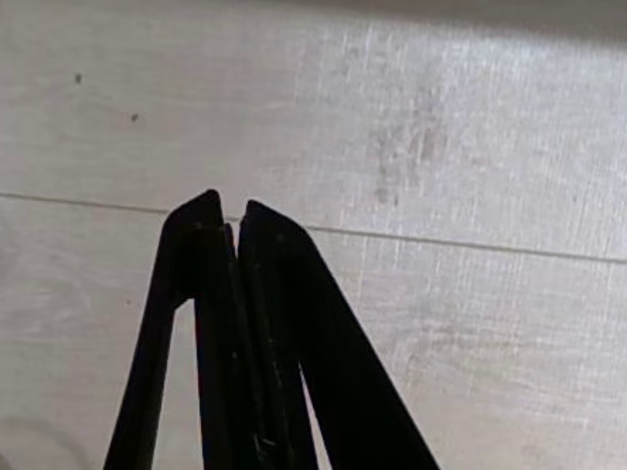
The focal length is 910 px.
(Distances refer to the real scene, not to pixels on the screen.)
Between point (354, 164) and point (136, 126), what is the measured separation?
0.13m

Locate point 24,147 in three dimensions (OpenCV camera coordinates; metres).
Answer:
(-0.165, -0.050, 0.499)

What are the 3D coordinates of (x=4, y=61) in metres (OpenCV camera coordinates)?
(-0.174, -0.098, 0.492)

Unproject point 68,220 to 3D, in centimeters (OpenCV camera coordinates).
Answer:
(-14.2, -0.9, 50.7)

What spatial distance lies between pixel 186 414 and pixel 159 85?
0.19 meters

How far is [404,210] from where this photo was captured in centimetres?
53.8

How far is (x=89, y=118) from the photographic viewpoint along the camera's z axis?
0.50 metres

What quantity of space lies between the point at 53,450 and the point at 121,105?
0.677 feet

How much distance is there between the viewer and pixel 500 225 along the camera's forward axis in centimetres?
54.9

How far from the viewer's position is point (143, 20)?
1.653ft

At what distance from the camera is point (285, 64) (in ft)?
1.71

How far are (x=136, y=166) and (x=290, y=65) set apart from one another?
10.4 centimetres

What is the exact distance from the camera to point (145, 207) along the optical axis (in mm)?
514

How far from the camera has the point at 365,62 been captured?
0.53 meters

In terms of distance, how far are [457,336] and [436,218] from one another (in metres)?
0.07

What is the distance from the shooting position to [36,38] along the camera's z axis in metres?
0.49

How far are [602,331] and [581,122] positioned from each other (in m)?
0.12

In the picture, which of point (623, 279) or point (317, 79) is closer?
point (317, 79)

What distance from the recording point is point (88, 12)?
0.50m
